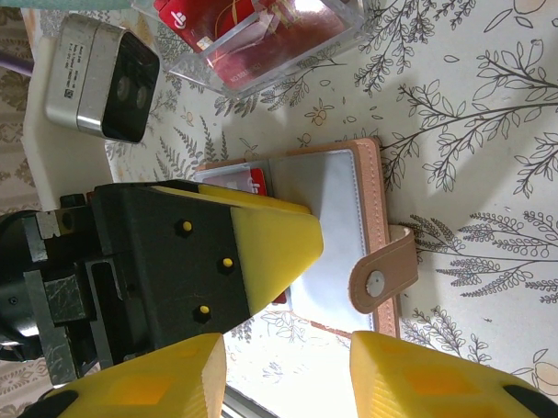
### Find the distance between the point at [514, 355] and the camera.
roughly 0.140 metres

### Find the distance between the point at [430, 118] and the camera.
roughly 0.144 metres

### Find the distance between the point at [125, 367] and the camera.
roughly 0.072 metres

